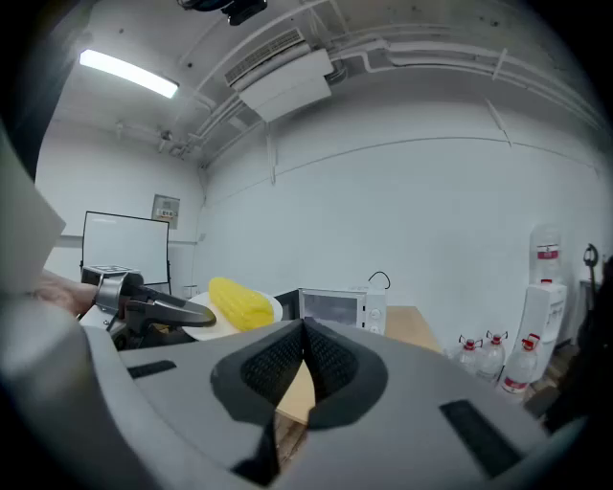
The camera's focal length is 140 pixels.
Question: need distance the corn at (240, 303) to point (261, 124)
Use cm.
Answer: Approx. 227.1 cm.

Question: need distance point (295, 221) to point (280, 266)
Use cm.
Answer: Approx. 45.6 cm.

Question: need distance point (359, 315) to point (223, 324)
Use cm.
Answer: Approx. 54.8 cm.

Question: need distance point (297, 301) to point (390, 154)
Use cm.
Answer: Approx. 129.2 cm.

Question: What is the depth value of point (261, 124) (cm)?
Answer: Approx. 157.4 cm.

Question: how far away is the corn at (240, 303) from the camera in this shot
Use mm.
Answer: Approx. 155 mm.

